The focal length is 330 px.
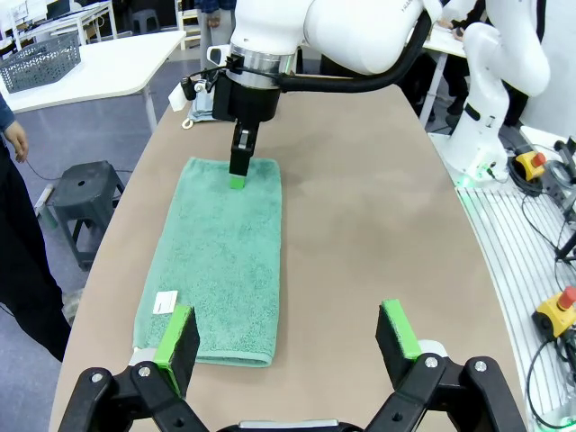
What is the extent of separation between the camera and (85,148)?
6.740ft

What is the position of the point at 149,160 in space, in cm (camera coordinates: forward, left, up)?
(57.5, 25.9, 11.6)

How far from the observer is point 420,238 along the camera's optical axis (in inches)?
18.85

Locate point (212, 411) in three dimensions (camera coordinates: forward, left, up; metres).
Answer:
(0.305, 0.079, -0.204)

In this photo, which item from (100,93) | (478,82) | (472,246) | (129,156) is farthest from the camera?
(129,156)

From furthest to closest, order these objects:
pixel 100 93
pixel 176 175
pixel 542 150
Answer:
pixel 542 150 > pixel 100 93 > pixel 176 175

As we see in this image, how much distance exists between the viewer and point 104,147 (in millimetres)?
2067

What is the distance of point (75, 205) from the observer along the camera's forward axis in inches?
44.63

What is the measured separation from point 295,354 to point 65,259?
5.262 feet

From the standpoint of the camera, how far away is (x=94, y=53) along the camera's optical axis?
106.2cm

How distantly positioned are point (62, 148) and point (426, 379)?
2.725 m

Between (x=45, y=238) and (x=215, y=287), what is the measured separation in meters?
1.711

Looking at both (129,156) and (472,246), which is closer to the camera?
(472,246)

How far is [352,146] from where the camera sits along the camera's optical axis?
625 mm

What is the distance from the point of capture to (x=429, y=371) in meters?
0.089

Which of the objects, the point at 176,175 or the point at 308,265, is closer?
the point at 308,265

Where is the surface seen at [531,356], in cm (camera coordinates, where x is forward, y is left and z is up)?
(47.6, -48.5, -26.7)

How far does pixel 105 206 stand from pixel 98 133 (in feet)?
4.427

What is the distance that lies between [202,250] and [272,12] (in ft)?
1.050

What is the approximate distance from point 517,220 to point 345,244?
23.07 inches

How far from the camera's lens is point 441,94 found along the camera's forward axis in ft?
8.809

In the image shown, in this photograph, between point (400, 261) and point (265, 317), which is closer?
point (265, 317)

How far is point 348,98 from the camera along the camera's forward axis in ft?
2.491
